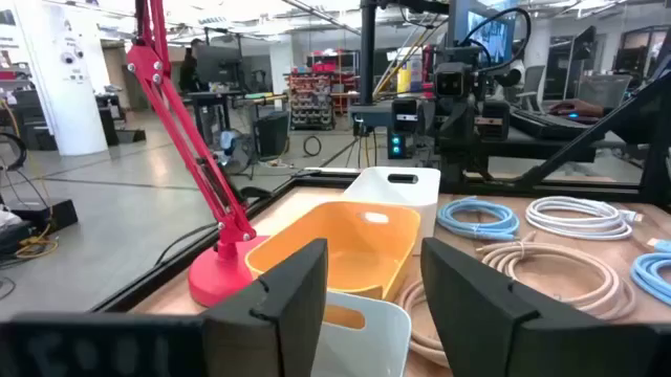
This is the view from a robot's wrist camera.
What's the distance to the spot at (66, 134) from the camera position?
Close to 3.600 metres.
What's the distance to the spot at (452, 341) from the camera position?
Close to 0.080 metres.
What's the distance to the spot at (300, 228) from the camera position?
Close to 0.415 metres.
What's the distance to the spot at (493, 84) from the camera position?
Close to 0.542 metres.
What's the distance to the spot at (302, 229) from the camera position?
Close to 0.419 metres.
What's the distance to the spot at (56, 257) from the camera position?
Close to 1.983 metres.
